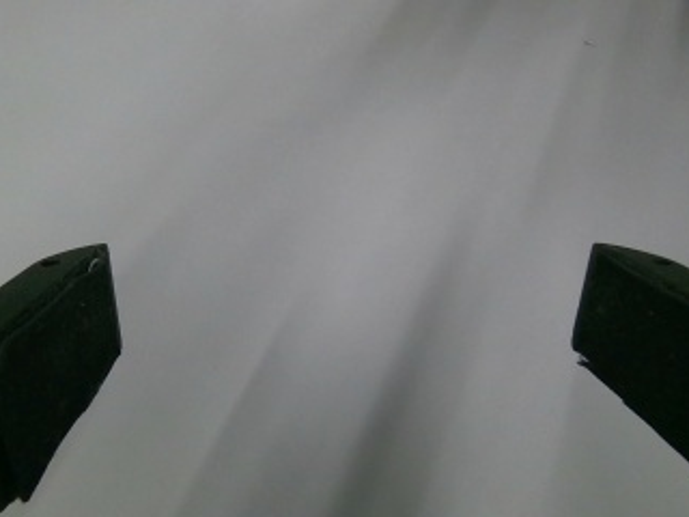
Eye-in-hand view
Let me know the depth of the spot at pixel (x=522, y=406). Answer in inches. It's roughly 5.4 inches from the lens.
Ranking the spot at pixel (x=26, y=442) and the spot at pixel (x=334, y=408) by distance from the camera, which comes out farther? It's the spot at pixel (x=334, y=408).
Does the spot at pixel (x=498, y=332) appear closer to the camera than the spot at pixel (x=48, y=311) in this picture? True or false? false
How far off is the spot at pixel (x=586, y=481) from whoever took this picture (inches)? Approximately 5.1 inches.
What's the camera's distance to the spot at pixel (x=44, y=246) (inches)? I'd say 5.6 inches.
